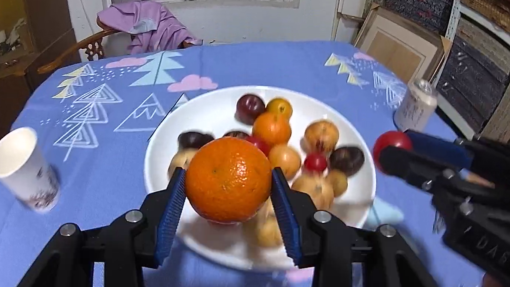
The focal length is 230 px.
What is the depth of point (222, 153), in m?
0.109
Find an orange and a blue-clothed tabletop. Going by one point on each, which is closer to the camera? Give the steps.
Orange: pixel (229, 180), depth: about 10.0 cm
Blue-clothed tabletop: pixel (79, 194), depth: about 22.0 cm
Depths: 10.0 < 22.0
Closer to the camera: orange
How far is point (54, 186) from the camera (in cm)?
20.4
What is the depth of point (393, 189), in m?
0.231
